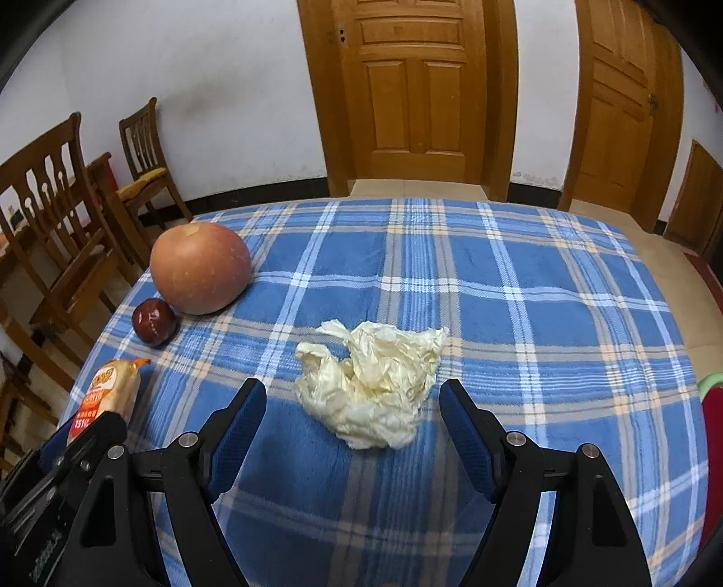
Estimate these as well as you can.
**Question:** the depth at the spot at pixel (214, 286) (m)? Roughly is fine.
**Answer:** Estimated at 0.17 meters.

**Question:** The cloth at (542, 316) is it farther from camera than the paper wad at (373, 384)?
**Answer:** yes

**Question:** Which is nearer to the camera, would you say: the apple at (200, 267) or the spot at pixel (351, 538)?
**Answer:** That would be the spot at pixel (351, 538).

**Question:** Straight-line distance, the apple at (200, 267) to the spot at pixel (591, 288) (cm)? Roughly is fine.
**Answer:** It's about 28 centimeters.

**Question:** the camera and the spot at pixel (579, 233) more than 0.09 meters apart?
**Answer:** yes

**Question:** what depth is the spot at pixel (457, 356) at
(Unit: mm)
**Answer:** Somewhere near 143 millimeters.

